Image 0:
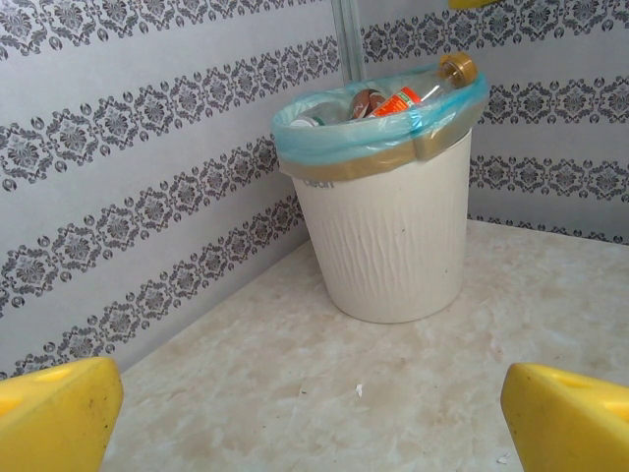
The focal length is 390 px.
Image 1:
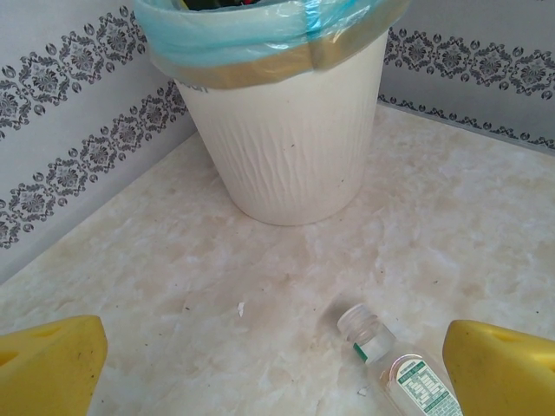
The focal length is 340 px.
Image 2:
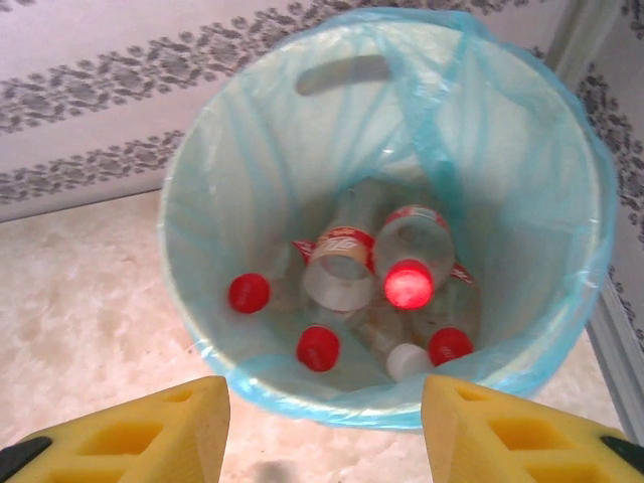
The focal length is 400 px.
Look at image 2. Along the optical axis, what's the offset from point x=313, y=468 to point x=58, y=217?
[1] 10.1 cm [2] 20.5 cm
[2] 20.5 cm
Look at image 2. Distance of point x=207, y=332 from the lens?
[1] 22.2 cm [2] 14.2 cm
[1] 22.2 cm
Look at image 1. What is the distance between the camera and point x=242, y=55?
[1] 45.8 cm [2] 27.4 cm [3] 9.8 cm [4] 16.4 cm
[2] 27.4 cm
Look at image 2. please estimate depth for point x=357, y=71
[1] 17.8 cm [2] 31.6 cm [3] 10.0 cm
[2] 31.6 cm
